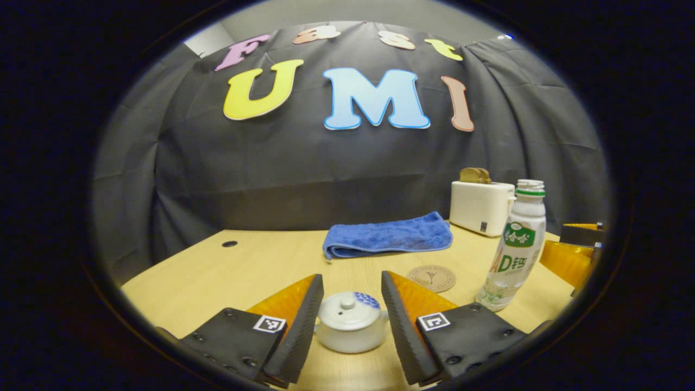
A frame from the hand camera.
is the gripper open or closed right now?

it's open

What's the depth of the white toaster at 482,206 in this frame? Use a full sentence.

Seen from the camera, the white toaster at 482,206 lies at a depth of 37.8 centimetres.

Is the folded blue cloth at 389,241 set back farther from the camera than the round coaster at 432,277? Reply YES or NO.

YES

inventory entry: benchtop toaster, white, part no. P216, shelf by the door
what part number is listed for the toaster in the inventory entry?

the part number listed is P216.

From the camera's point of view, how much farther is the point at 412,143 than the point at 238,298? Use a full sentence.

The camera's distance to the point at 412,143 is greater than its distance to the point at 238,298 by 34.7 centimetres.

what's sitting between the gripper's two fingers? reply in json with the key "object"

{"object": "small white lidded pot"}

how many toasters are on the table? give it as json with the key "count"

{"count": 1}

